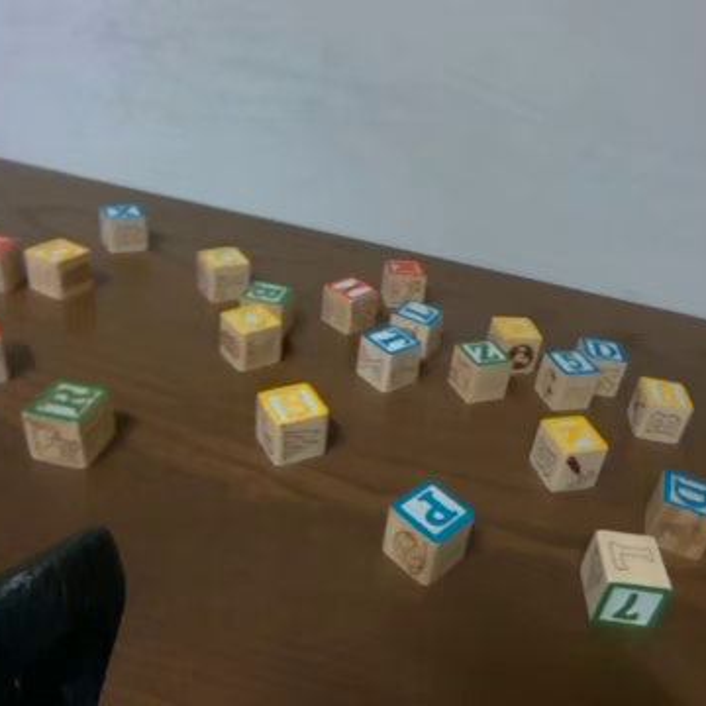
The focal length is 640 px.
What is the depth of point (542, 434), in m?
0.376
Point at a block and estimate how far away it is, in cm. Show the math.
Position in the image: (428, 518)
Edges: (398, 565), (456, 497)
Span in the image = √((456 - 398)² + (565 - 497)²) = 89 px
Actual span ≈ 4.3 cm
Distance from the camera = focal length · actual span / span in the image = 640 · 4.3 / 89 = 30.9 cm
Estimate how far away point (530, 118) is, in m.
0.560
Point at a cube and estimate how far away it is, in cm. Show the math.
Position in the image: (628, 589)
Edges: (580, 575), (670, 584)
Span in the image = √((670 - 580)² + (584 - 575)²) = 90 px
Actual span ≈ 4.3 cm
Distance from the camera = focal length · actual span / span in the image = 640 · 4.3 / 90 = 30.6 cm
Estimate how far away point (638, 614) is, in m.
0.294
